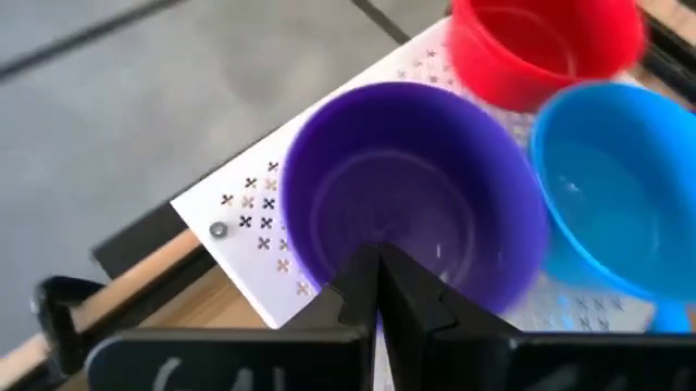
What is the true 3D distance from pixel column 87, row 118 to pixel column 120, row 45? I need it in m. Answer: ~0.346 m
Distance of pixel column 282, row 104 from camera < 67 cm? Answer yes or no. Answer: No.
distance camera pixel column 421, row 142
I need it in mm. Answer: Roughly 188 mm.
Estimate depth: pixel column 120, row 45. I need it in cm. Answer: Its depth is about 137.6 cm.
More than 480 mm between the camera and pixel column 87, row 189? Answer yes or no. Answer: Yes.
